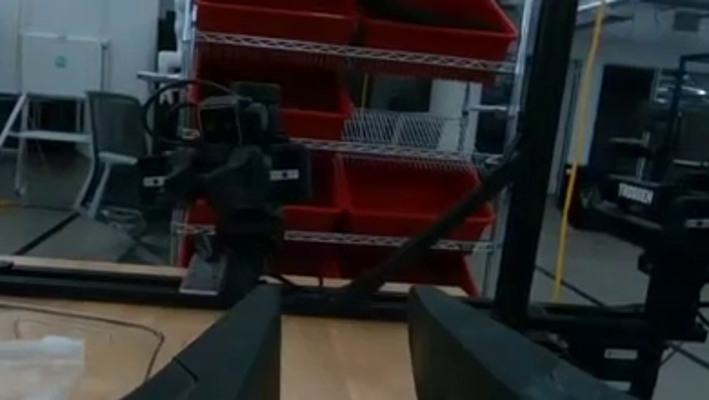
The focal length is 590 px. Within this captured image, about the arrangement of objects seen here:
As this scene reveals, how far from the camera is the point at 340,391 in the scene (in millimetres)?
543

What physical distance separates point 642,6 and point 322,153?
13.089ft

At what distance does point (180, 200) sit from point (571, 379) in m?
0.555

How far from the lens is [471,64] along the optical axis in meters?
2.059

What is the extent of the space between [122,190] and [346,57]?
188.8cm

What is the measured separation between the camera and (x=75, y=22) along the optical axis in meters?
4.338

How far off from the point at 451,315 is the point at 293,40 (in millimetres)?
1888

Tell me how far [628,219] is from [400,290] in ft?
1.031

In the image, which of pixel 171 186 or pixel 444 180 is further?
pixel 444 180

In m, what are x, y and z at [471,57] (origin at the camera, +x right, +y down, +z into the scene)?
(0.389, -0.481, 2.046)

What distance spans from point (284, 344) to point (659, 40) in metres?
5.279

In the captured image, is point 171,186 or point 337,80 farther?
point 337,80

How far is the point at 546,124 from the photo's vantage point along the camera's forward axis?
2.418ft

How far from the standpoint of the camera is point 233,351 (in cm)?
7.5

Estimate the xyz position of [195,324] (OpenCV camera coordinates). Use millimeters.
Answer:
(-180, 141, 648)

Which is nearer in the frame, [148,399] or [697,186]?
[148,399]

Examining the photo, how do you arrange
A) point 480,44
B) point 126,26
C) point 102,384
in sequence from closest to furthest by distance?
point 102,384
point 480,44
point 126,26

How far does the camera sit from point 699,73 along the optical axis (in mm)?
4866

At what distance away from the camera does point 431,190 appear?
219.8cm

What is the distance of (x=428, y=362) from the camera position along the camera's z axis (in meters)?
0.095

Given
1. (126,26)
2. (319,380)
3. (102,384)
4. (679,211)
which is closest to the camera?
(102,384)

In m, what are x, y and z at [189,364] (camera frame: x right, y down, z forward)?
(-0.020, 0.020, 0.070)

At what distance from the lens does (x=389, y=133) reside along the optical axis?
224.3 centimetres
